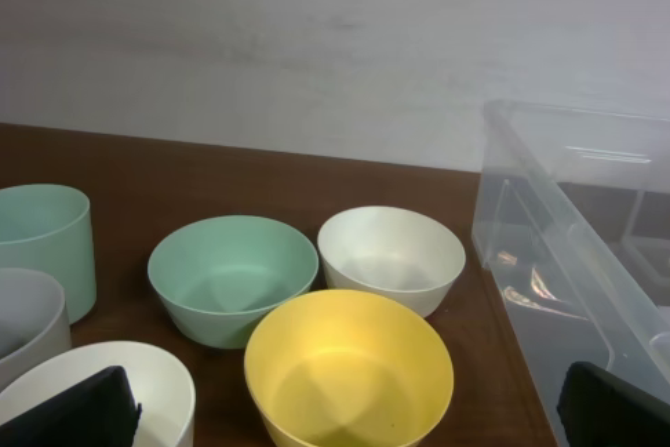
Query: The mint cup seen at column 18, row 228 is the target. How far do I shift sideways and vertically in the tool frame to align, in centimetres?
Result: 23.5 to the left, 6.4 down
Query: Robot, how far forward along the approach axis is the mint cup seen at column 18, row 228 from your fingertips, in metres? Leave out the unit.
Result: 0.209
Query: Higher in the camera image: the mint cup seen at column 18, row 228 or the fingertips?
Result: the mint cup seen at column 18, row 228
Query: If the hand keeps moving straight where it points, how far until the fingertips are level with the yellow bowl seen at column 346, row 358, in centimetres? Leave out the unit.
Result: 16.6
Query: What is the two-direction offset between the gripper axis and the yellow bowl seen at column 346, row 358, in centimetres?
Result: 0.4 to the left, 14.2 down
